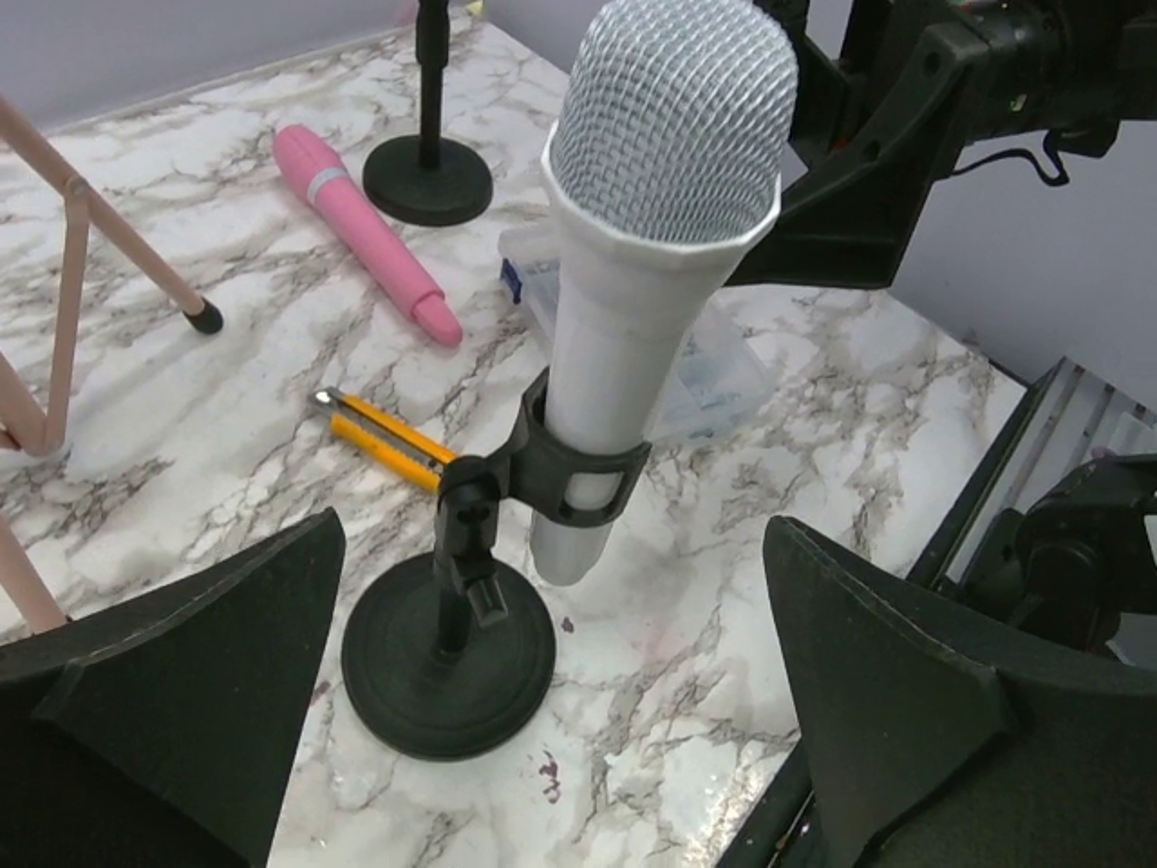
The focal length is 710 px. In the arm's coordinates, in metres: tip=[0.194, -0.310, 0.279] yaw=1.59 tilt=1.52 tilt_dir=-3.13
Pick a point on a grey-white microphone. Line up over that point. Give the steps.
Grey-white microphone: pixel (669, 136)
Going straight down, the gripper lands at: (465, 791)
Offset right in the image ≈ 0.010 m
Offset up in the image ≈ 0.048 m
Image right, in the arm's axes = (cos(yaw), sin(yaw)) = (cos(1.59), sin(1.59)) = (-0.019, 1.000)
Image up, in the arm's axes = (-sin(yaw), cos(yaw)) = (-1.000, -0.019)
Move = offset right × image right + offset up × image up = 0.010 × (-0.019, 1.000) + 0.048 × (-1.000, -0.019) = (-0.048, 0.009) m
Goal = tip + move = (0.194, -0.310) + (-0.048, 0.009) = (0.146, -0.301) m
Length of the move = √((-0.048)² + 0.009²) = 0.049 m
Lined up already (within 0.02 m)? 0.049 ≥ 0.02, so no
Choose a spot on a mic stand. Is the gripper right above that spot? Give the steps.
Mic stand: pixel (447, 646)
Going straight down, the gripper lands at: (465, 791)
Offset right in the image ≈ -0.018 m
Offset up in the image ≈ 0.064 m
Image right, in the arm's axes = (cos(yaw), sin(yaw)) = (cos(1.59), sin(1.59)) = (-0.019, 1.000)
Image up, in the arm's axes = (-sin(yaw), cos(yaw)) = (-1.000, -0.019)
Move = offset right × image right + offset up × image up = -0.018 × (-0.019, 1.000) + 0.064 × (-1.000, -0.019) = (-0.064, -0.019) m
Goal = tip + move = (0.194, -0.310) + (-0.064, -0.019) = (0.130, -0.329) m
Length of the move = √((-0.064)² + (-0.019)²) = 0.067 m
Lined up (within 0.02 m)? 0.067 ≥ 0.02, so no
